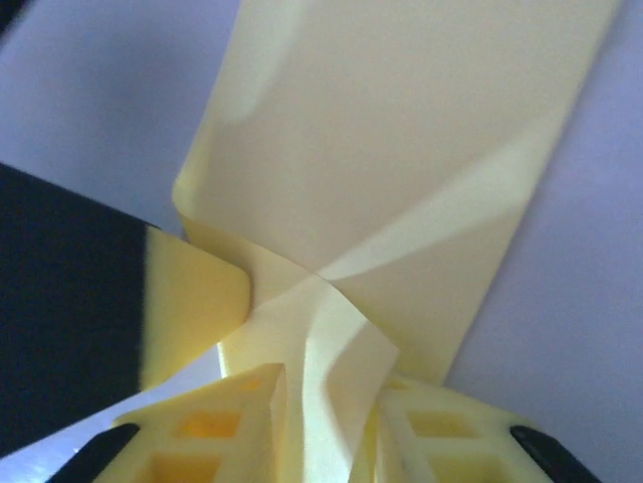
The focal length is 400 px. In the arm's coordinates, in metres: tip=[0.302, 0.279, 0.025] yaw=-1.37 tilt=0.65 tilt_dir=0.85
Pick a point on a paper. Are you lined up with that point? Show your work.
Paper: pixel (402, 151)
Going straight down, the gripper lands at: (343, 369)
Gap right in the picture ≈ 0.016 m
Gap up in the picture ≈ 0.057 m
Picture right, in the arm's axes = (cos(yaw), sin(yaw)) = (cos(-1.37), sin(-1.37)) = (0.199, -0.980)
Picture up, in the arm's axes = (-sin(yaw), cos(yaw)) = (0.980, 0.199)
Move = gap right · picture right + gap up · picture up = 0.016 · (0.199, -0.980) + 0.057 · (0.980, 0.199) = (0.059, -0.004) m
Goal = tip + move = (0.302, 0.279) + (0.059, -0.004) = (0.361, 0.275) m
Length of the move = √(0.059² + (-0.004)²) = 0.059 m
Lined up (within 0.02 m)? 0.059 ≥ 0.02, so no
